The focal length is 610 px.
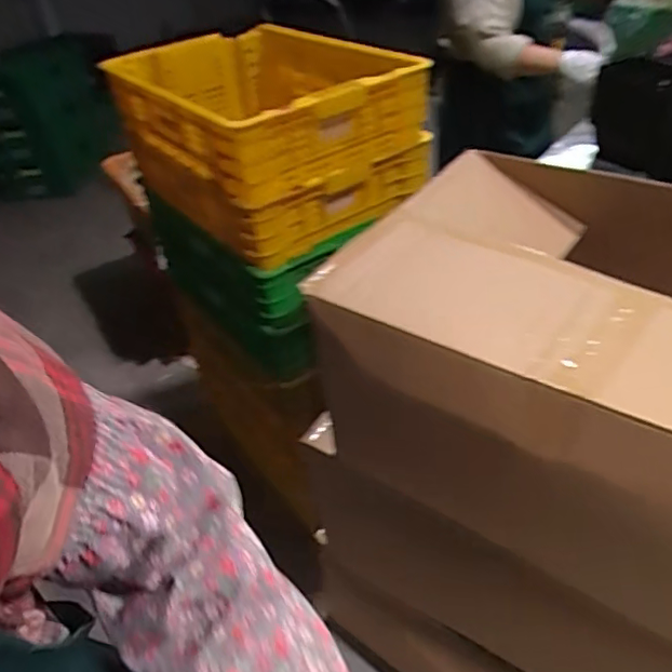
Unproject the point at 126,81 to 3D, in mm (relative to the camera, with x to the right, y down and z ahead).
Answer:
(-372, -452, 1078)

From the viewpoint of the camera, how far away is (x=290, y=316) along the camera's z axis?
1.067 meters

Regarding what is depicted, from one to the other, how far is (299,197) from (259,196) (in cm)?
8.1

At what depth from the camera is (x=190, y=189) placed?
3.671ft

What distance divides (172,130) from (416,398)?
2.247 feet

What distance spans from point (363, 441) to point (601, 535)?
32.0 centimetres

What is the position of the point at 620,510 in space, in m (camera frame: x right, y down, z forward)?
(0.260, 0.159, 0.554)

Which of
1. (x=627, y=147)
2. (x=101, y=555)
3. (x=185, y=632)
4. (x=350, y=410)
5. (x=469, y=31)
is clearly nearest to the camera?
(x=101, y=555)

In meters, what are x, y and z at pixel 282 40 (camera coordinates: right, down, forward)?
(-0.108, -0.595, 1.221)

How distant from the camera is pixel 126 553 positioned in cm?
33.8

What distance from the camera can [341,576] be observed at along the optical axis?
113.7cm

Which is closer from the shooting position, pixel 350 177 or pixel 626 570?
pixel 626 570

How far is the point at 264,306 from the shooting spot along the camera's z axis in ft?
3.524

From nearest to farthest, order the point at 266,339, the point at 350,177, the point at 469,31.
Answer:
the point at 350,177 < the point at 266,339 < the point at 469,31

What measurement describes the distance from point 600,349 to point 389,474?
1.120 feet

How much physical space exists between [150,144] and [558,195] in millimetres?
739

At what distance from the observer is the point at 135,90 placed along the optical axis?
107.4 centimetres

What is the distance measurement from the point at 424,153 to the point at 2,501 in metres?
1.030

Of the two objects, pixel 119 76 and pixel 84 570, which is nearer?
pixel 84 570

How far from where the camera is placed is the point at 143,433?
35.4cm

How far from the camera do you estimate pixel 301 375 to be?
1.160 metres

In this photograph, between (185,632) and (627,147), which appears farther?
(627,147)

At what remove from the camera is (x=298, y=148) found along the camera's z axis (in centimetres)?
95.6
